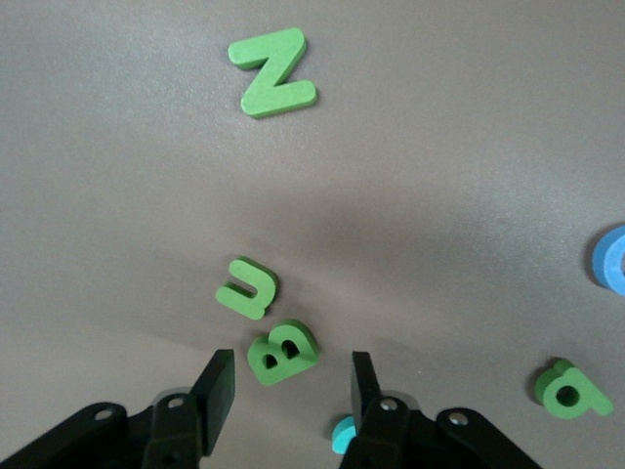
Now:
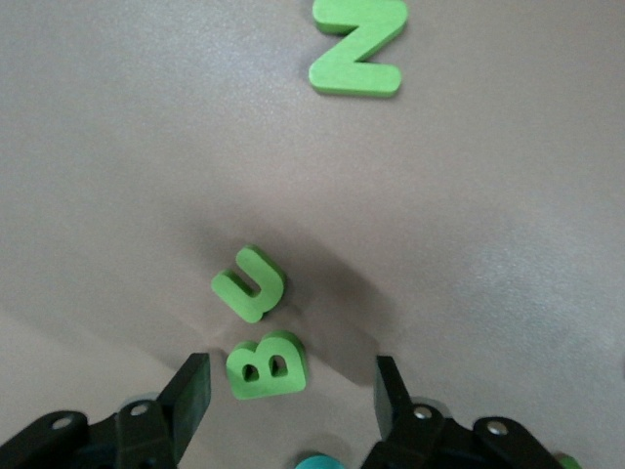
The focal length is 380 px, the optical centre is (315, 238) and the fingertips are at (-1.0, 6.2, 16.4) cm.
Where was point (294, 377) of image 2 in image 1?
[306, 355]
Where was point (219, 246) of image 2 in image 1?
[214, 265]
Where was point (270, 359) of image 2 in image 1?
[282, 345]
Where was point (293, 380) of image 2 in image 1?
[306, 358]
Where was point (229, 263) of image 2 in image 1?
[226, 276]
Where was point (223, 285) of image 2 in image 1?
[225, 295]
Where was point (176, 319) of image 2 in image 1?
[197, 332]
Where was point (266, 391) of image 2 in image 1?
[286, 373]
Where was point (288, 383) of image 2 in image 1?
[303, 361]
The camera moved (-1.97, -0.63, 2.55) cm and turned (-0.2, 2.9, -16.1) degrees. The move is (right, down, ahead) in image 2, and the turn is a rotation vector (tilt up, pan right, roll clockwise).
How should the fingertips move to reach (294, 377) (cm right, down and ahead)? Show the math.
In image 1: (306, 355)
Lens distortion: small
Corrected for the turn = (306, 355) rotated by (0.2, -2.9, 16.1) degrees = (255, 344)
Parallax in x = 255 - 294 = -39 px
Pixels from centre = 255 - 315 = -60 px
Depth = (focal length · move right - pixels from centre · move ahead) / parallax = (380 · (-1.97) - (-60) · 2.55) / (-39) = (-748.6 - (-153)) / (-39) = -595.6 / (-39) = 15.3 cm
Right of the camera = (x - centre x) · depth / focal length = (294 - 315) · 15.3 / 380 = -0.8 cm
Down from the camera = (y - centre y) · depth / focal length = (377 - 238) · 15.3 / 380 = 5.6 cm
Offset = (right, down, depth) - fingertips = (-0.8, 5.6, 15.3) - (-1.0, 6.2, 16.4) = (0.2, -0.6, -1.1) cm
Between the fingers? yes
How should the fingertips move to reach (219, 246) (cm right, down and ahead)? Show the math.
In image 1: (214, 265)
Lens distortion: small
Corrected for the turn = (214, 265) rotated by (0.2, -2.9, 16.1) degrees = (190, 232)
Parallax in x = 190 - 219 = -29 px
Pixels from centre = 190 - 315 = -125 px
Depth = (focal length · move right - pixels from centre · move ahead) / parallax = (380 · (-1.97) - (-125) · 2.55) / (-29) = (-748.6 - (-318.75)) / (-29) = -429.85 / (-29) = 14.8 cm
Right of the camera = (x - centre x) · depth / focal length = (219 - 315) · 14.8 / 380 = -3.7 cm
Down from the camera = (y - centre y) · depth / focal length = (246 - 238) · 14.8 / 380 = 0.3 cm
Offset = (right, down, depth) - fingertips = (-3.7, 0.3, 14.8) - (-1.0, 6.2, 16.4) = (-2.7, -5.9, -1.6) cm
Between the fingers? no
